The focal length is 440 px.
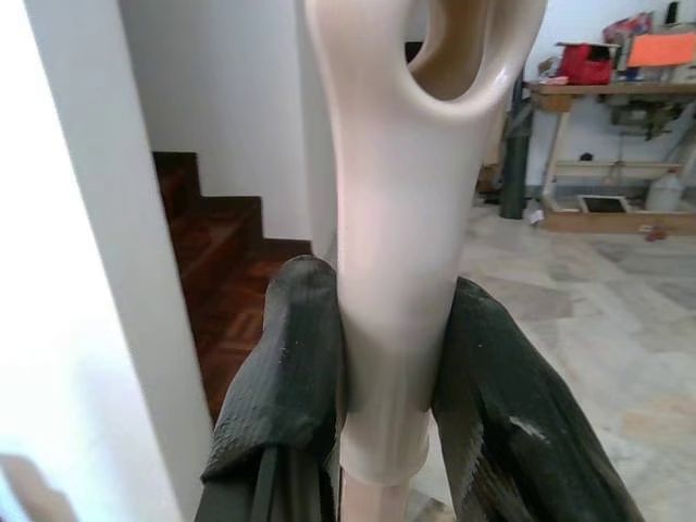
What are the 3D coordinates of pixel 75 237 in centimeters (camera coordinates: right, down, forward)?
(-32.5, -2.5, 51.6)

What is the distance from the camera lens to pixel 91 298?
0.556m

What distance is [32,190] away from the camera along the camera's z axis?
49.5cm

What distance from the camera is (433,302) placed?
7.1cm

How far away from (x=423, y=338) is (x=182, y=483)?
33.50 inches

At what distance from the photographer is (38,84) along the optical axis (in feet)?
1.449

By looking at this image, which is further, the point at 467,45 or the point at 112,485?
the point at 112,485

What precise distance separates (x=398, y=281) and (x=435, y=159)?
1.9 cm

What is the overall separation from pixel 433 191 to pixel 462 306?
1.02 inches

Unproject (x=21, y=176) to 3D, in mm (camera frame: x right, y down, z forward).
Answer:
(-368, -91, 489)

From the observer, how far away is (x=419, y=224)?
0.064m

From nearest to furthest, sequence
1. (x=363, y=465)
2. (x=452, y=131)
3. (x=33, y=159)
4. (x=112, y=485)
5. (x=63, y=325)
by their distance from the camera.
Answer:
(x=452, y=131)
(x=363, y=465)
(x=33, y=159)
(x=63, y=325)
(x=112, y=485)

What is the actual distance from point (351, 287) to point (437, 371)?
0.081 ft

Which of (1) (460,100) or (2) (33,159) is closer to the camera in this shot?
(1) (460,100)

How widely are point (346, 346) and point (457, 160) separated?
1.48 inches

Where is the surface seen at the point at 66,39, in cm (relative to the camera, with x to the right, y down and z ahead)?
(-30.6, -23.5, 47.2)

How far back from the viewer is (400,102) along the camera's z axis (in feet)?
0.185

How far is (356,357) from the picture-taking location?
79 millimetres

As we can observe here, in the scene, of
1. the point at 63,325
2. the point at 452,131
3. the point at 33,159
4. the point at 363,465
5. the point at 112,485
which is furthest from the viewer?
the point at 112,485

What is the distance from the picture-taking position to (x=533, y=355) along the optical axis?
7.5cm

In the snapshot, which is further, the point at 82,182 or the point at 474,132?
the point at 82,182

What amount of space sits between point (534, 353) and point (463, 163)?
0.036 m

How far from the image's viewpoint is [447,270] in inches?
2.77
